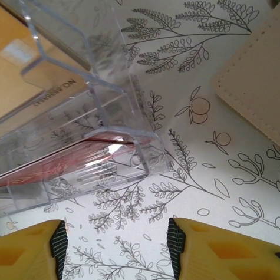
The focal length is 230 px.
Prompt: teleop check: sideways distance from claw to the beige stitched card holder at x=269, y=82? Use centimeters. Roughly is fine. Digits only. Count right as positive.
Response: 7

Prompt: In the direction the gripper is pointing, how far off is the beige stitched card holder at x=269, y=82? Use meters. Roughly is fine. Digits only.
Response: 0.03

